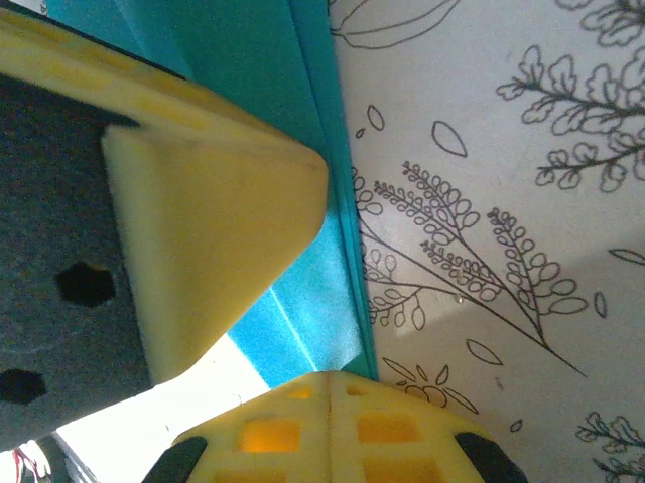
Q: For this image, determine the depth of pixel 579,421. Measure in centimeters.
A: 6.2 centimeters.
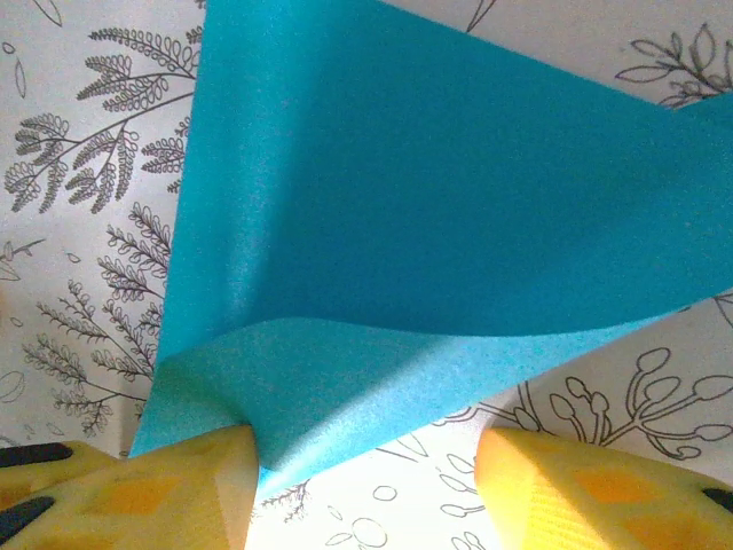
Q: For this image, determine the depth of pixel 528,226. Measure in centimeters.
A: 7.0 centimeters.
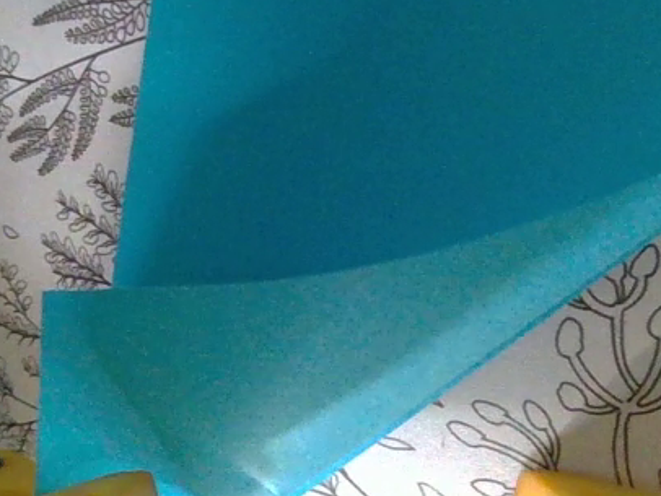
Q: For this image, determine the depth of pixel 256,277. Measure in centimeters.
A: 9.6 centimeters.
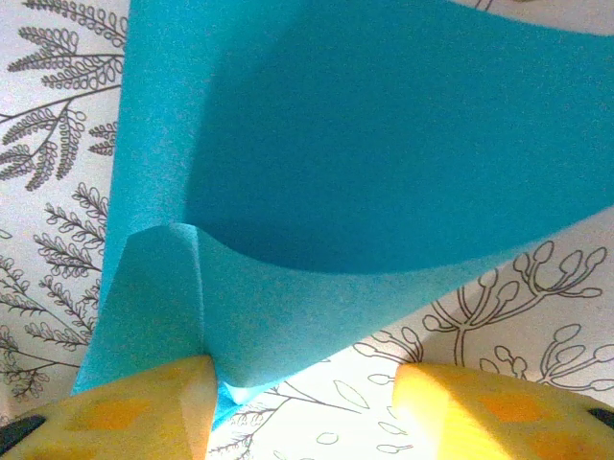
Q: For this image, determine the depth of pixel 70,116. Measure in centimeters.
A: 7.9 centimeters.
